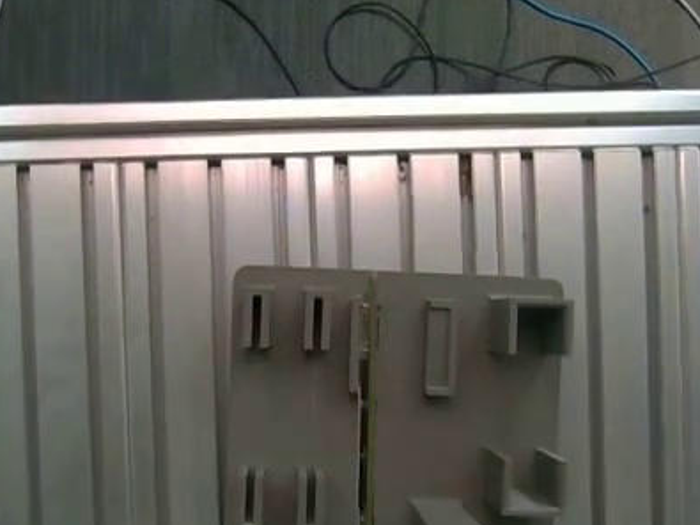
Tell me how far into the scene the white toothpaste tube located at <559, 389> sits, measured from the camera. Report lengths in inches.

The camera can't see the white toothpaste tube from here.

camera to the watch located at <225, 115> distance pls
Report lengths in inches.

I can't answer that: there isn't a watch in the photo.

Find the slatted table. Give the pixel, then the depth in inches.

<22, 417>, 16.5 in

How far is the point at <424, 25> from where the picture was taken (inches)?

~52.3 in

